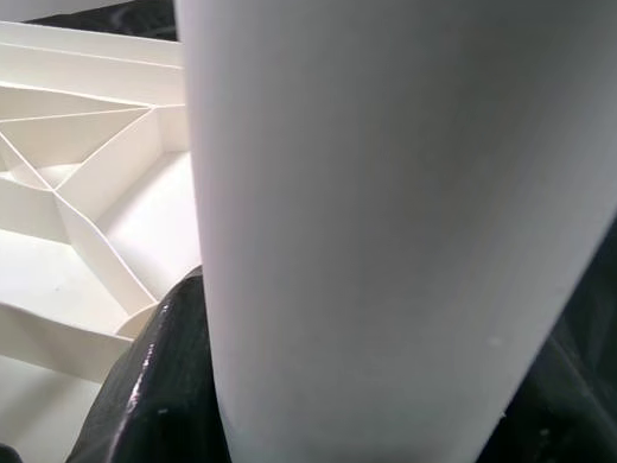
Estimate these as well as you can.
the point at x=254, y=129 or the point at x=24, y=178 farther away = the point at x=24, y=178
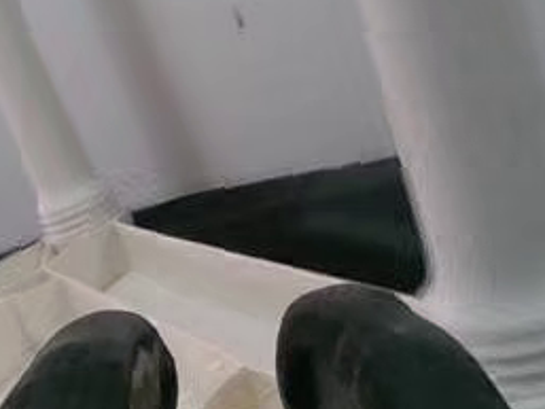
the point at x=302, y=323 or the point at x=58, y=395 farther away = the point at x=302, y=323
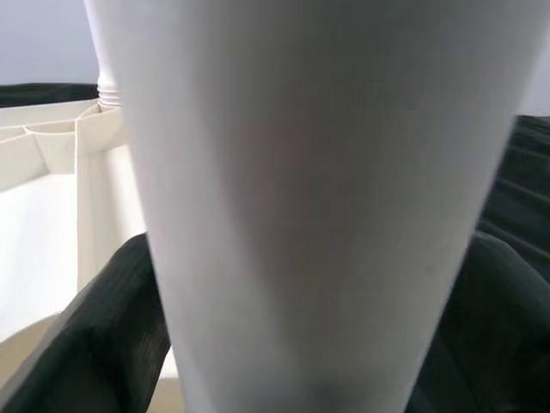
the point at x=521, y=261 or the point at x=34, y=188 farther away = the point at x=34, y=188
